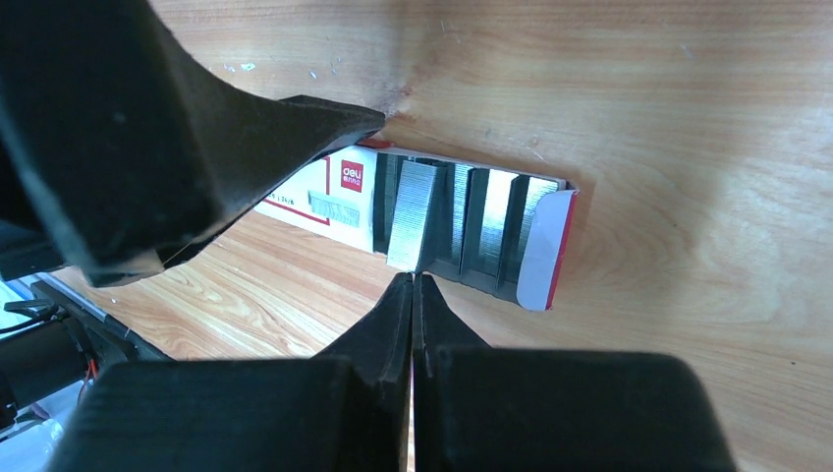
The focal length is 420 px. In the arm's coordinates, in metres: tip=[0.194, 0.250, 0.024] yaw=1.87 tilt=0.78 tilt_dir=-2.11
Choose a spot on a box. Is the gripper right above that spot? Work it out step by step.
Box: pixel (472, 222)
Where the gripper would land: (416, 271)
Offset right in the picture ≈ 0.026 m
Offset up in the picture ≈ 0.026 m
Picture right, in the arm's axes = (cos(yaw), sin(yaw)) = (cos(1.87), sin(1.87)) = (-0.295, 0.956)
Picture up, in the arm's axes = (-sin(yaw), cos(yaw)) = (-0.956, -0.295)
Move = offset right × picture right + offset up × picture up = 0.026 × (-0.295, 0.956) + 0.026 × (-0.956, -0.295) = (-0.033, 0.017) m
Goal = tip + move = (0.194, 0.250) + (-0.033, 0.017) = (0.161, 0.267) m
Distance to move = √((-0.033)² + 0.017²) = 0.037 m
Lined up (within 0.02 m)? 0.037 ≥ 0.02, so no
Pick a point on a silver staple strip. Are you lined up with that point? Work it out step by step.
Silver staple strip: pixel (413, 217)
Where the gripper would land: (416, 271)
Offset right in the picture ≈ 0.008 m
Offset up in the picture ≈ 0.026 m
Picture right, in the arm's axes = (cos(yaw), sin(yaw)) = (cos(1.87), sin(1.87)) = (-0.295, 0.956)
Picture up, in the arm's axes = (-sin(yaw), cos(yaw)) = (-0.956, -0.295)
Move = offset right × picture right + offset up × picture up = 0.008 × (-0.295, 0.956) + 0.026 × (-0.956, -0.295) = (-0.027, 0.000) m
Goal = tip + move = (0.194, 0.250) + (-0.027, 0.000) = (0.167, 0.250) m
Distance to move = √((-0.027)² + 0.000²) = 0.027 m
Lined up (within 0.02 m)? 0.027 ≥ 0.02, so no
